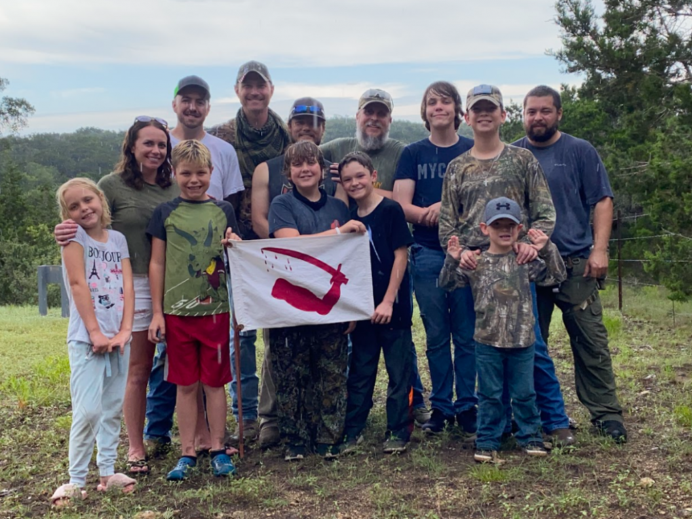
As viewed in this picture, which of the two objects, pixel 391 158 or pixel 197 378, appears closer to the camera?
pixel 197 378

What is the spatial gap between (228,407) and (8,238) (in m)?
36.3

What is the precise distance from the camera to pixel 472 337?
5.30 metres

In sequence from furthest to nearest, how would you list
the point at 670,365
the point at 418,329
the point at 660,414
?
the point at 418,329, the point at 670,365, the point at 660,414

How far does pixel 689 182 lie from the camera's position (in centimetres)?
995

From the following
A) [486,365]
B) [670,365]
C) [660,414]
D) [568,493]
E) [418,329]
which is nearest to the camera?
[568,493]

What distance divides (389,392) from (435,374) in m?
0.48

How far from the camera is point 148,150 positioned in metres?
4.91

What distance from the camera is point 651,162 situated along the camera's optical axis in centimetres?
1073

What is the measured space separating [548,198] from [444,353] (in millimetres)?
1474

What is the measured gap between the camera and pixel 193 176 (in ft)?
15.7

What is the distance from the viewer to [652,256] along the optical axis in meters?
12.1

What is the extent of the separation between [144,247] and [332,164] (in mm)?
1600

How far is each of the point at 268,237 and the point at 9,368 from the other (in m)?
5.16

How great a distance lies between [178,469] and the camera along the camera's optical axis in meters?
4.72

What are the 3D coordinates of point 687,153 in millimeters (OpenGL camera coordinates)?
(5361, 1661, -10578)

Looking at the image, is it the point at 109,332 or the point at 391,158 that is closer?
the point at 109,332

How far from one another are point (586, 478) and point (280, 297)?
7.99ft

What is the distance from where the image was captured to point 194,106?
5535 millimetres

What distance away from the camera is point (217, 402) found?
16.0ft

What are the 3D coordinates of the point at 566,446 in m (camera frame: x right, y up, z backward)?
(1.59, -1.35, -4.88)

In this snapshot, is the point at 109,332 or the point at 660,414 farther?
the point at 660,414

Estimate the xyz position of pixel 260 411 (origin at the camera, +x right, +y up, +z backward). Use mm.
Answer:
(-716, -1269, -5629)
